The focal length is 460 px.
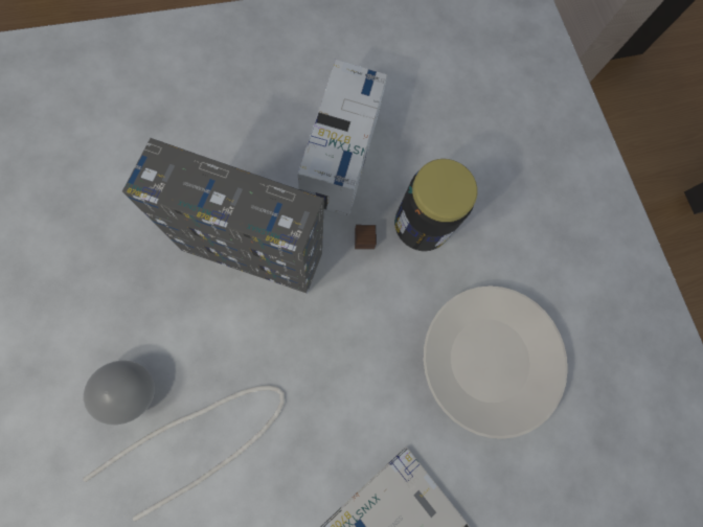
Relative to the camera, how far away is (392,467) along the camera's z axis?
0.529 m

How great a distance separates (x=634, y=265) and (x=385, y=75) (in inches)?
16.87

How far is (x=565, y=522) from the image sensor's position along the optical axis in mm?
536

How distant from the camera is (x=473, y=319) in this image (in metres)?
0.585

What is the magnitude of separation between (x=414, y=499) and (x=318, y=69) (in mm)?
579

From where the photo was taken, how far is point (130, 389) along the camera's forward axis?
486 mm

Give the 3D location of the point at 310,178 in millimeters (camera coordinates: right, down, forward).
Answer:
(-47, -98, 533)

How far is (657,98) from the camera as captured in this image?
1.675 meters

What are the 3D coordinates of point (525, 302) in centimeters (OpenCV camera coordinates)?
(22.3, 5.0, 57.8)

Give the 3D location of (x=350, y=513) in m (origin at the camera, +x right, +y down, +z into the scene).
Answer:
(0.000, 0.279, 0.514)

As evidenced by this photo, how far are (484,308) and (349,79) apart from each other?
1.092 ft

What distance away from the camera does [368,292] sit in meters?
0.590

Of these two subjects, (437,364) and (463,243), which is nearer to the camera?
(437,364)

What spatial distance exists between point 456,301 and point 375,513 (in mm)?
261

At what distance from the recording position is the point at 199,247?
52.9 cm

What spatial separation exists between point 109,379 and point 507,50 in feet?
2.286

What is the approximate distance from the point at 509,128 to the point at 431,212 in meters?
0.272

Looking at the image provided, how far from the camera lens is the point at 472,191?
0.499 meters

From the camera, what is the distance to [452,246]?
61.4cm

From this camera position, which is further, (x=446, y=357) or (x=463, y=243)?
(x=463, y=243)
